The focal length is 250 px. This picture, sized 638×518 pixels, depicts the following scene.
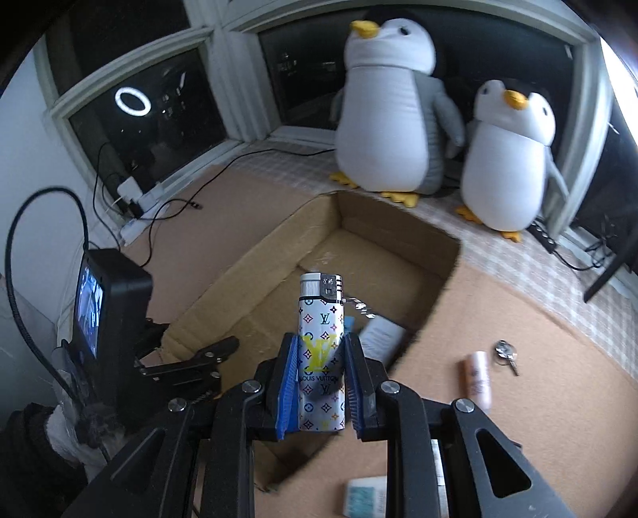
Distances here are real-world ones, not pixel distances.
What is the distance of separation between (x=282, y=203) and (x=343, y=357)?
1.053ft

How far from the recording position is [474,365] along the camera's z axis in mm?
176

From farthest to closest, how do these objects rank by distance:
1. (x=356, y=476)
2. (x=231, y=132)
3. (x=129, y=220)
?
1. (x=231, y=132)
2. (x=129, y=220)
3. (x=356, y=476)

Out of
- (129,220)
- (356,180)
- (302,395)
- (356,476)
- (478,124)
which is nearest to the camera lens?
(302,395)

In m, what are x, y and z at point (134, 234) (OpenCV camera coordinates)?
(-0.399, -0.091, 0.415)

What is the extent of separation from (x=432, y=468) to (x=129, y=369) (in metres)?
0.151

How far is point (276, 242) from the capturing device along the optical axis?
25.6 cm

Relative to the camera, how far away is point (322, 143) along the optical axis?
1.646 ft

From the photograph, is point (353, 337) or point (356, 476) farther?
point (356, 476)

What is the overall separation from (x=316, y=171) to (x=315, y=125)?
19.1 centimetres

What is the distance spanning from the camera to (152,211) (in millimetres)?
431

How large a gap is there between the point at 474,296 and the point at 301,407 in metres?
0.223

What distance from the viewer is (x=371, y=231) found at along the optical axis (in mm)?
286

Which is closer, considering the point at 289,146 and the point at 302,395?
the point at 302,395

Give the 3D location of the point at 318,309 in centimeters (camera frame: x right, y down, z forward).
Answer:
(-0.1, 1.5, 11.8)

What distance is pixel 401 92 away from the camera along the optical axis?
0.748ft

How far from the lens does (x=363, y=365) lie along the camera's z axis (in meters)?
0.092

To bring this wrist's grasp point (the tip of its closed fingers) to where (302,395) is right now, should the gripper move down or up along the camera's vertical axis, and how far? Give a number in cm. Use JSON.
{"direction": "down", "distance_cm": 2.0}

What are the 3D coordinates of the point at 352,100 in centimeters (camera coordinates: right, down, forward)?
(4.5, -24.4, 27.5)

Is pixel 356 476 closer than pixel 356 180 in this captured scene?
Yes

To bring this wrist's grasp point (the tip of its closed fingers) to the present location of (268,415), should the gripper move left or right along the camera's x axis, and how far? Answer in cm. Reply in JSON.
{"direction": "left", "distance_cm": 1.7}

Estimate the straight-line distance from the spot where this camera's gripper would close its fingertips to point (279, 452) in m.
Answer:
0.127

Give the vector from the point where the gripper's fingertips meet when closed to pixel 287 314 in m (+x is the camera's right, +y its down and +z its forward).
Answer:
(-0.035, 0.003, 0.125)

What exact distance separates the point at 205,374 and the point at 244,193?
1.151 feet

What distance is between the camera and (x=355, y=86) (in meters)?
0.258

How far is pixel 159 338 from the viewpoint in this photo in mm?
195

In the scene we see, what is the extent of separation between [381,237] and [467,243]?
0.398 feet
